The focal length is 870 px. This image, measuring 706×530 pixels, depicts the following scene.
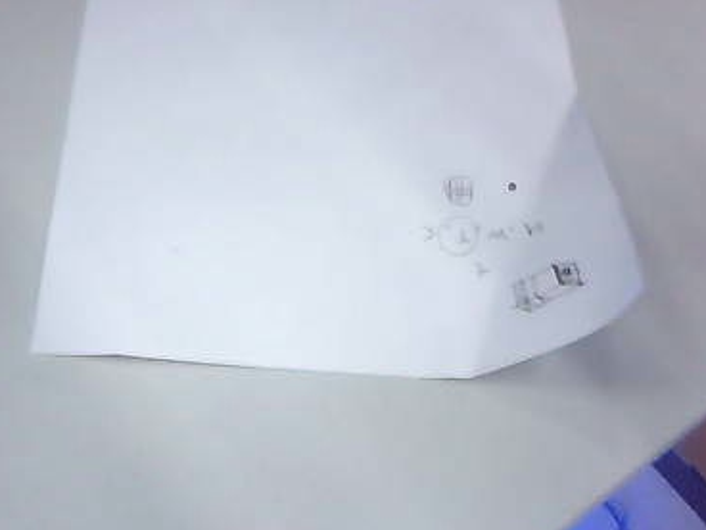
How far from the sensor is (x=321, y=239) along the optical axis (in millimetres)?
314

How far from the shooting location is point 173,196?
31.2 centimetres

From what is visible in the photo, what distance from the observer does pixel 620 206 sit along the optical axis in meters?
0.349

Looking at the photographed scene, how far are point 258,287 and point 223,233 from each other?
0.025 metres

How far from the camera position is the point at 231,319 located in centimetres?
28.8

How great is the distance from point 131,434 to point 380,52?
7.77 inches

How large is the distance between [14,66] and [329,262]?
0.475 ft

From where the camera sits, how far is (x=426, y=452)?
0.902 ft

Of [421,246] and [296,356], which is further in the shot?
[421,246]

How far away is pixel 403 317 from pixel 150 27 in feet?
0.530

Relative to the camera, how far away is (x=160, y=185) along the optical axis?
31.4cm

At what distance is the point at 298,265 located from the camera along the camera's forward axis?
12.03 inches

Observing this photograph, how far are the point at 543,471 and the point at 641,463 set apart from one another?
3.4 centimetres

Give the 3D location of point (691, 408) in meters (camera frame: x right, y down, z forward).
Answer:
(0.114, 0.049, 0.304)

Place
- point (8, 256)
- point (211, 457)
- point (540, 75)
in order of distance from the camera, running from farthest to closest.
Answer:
point (540, 75) > point (8, 256) > point (211, 457)

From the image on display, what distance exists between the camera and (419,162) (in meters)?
0.343

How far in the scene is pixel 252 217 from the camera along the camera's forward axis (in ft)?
1.029

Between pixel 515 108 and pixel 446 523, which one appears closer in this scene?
pixel 446 523

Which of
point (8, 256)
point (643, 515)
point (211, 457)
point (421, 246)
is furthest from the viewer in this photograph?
point (643, 515)

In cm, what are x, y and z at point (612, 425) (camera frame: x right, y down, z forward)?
(8.5, 5.3, 29.4)

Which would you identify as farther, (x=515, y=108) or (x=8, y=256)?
(x=515, y=108)

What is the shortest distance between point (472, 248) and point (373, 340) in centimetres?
5.7

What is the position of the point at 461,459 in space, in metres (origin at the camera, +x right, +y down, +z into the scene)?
(0.034, 0.062, 0.276)
